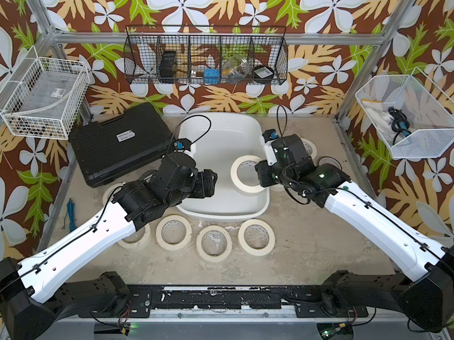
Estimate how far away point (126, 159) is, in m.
0.996
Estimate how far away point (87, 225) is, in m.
0.459
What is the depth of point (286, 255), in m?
0.845
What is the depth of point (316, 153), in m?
1.059
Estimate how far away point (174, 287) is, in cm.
78.4
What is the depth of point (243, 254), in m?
0.843
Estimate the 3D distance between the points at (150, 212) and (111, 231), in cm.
7.3
